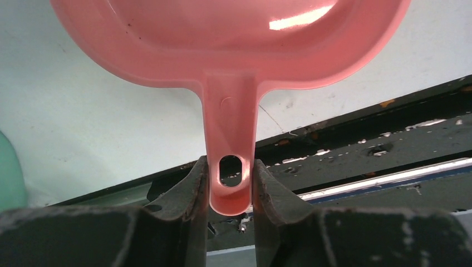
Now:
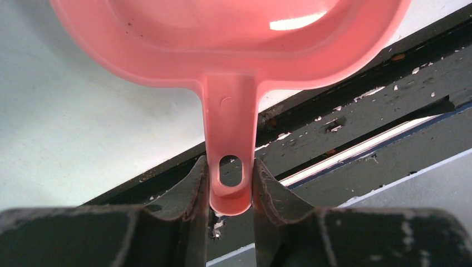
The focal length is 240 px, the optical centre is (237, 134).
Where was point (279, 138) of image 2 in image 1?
[317, 153]
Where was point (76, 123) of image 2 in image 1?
[134, 114]
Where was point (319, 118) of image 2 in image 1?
[364, 141]
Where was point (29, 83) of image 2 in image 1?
[101, 76]
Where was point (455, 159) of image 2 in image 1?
out of view
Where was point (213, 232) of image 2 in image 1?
[239, 226]
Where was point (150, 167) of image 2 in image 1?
[191, 160]
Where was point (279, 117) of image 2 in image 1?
[321, 131]
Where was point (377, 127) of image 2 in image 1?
[427, 158]
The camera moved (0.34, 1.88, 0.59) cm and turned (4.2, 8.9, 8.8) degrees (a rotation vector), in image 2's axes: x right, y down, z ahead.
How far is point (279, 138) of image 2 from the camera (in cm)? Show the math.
In image 1: (317, 153)
Lens distortion: small
Without the rotation = (317, 153) rotated by (-4.2, -8.9, -8.8) degrees = (281, 160)
Shift in y = 160 - 138 = 22 px
Pixels from centre = 160 - 134 = 26 px
Depth = (focal length · move down - pixels from centre · move ahead) / shift = (240 · 1.88 - 26 · 0.59) / 22 = (451.2 - 15.34) / 22 = 435.86 / 22 = 19.8 cm
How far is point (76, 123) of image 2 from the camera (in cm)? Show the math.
In image 1: (134, 114)
Lens distortion: small
Without the rotation = (134, 114) rotated by (-4.2, -8.9, -8.8) degrees = (86, 151)
Shift in y = 151 - 123 = 28 px
Pixels from centre = 151 - 134 = 17 px
Depth = (focal length · move down - pixels from centre · move ahead) / shift = (240 · 1.88 - 17 · 0.59) / 28 = (451.2 - 10.03) / 28 = 441.17 / 28 = 15.8 cm
